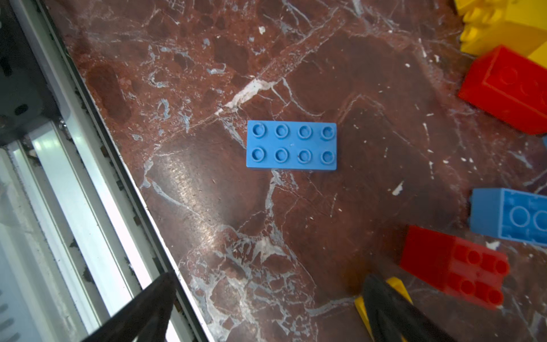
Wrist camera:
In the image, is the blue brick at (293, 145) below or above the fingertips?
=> Above.
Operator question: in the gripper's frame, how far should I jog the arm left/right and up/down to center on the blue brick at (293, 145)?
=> Right by 1.8 centimetres / up by 4.3 centimetres.
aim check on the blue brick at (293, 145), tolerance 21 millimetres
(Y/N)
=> N.
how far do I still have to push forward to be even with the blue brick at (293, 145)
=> 6.8 centimetres.
